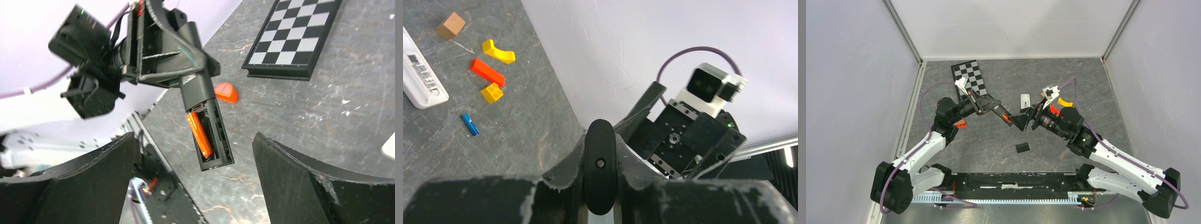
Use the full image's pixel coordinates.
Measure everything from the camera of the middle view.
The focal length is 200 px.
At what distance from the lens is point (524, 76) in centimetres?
56.7

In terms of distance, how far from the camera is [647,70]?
2.489 ft

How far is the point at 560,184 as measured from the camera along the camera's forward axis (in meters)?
0.065

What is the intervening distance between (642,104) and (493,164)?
0.305 meters

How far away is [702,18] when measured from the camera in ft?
2.208

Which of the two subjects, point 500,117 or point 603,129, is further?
point 500,117

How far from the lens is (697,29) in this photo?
0.687 m

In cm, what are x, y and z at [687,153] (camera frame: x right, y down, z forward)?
(11.3, 5.5, 27.0)

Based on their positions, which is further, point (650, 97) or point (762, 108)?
point (762, 108)

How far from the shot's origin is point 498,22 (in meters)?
0.540

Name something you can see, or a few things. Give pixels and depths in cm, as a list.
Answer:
- blue battery [470, 125]: 35.5 cm

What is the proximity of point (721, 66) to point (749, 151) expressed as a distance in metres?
0.370

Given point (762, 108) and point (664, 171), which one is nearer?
point (664, 171)

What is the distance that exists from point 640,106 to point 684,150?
0.084m

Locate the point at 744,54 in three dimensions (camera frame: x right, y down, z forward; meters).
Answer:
(0.490, -0.201, 0.692)

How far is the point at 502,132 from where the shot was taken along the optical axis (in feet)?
1.403

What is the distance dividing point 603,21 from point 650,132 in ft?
1.868

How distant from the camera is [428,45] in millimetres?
338
